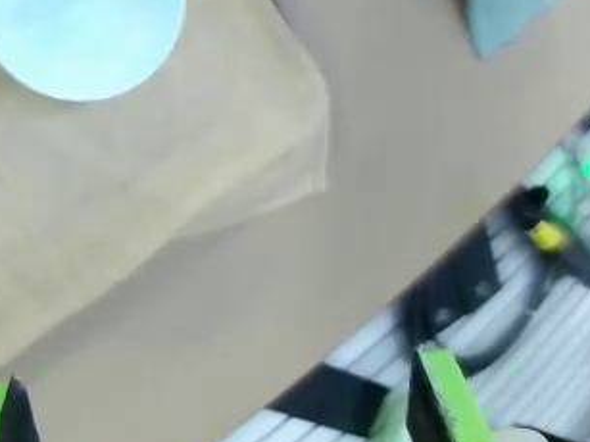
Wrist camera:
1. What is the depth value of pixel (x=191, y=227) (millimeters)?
Pixel (x=191, y=227) sits about 445 millimeters away.
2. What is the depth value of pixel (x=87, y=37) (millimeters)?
Pixel (x=87, y=37) sits about 342 millimeters away.
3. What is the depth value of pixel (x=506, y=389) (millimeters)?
Pixel (x=506, y=389) sits about 833 millimeters away.
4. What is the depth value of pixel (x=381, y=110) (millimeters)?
Pixel (x=381, y=110) sits about 510 millimeters away.
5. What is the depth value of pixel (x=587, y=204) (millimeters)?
Pixel (x=587, y=204) sits about 864 millimeters away.
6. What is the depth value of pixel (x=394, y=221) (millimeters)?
Pixel (x=394, y=221) sits about 527 millimeters away.
